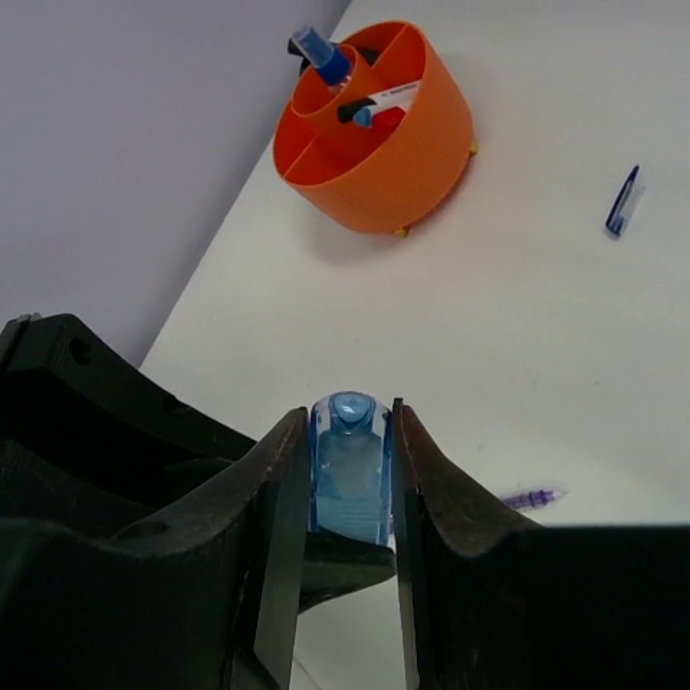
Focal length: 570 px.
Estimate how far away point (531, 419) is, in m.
0.351
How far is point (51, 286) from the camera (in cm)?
59.0
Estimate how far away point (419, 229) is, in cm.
46.2
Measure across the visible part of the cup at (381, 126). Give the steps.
True span ~ 15.7 cm
Opposite edges: (283, 111), (475, 142)
Apparent span = sqrt((475 - 283)**2 + (142 - 111)**2) = 194 px
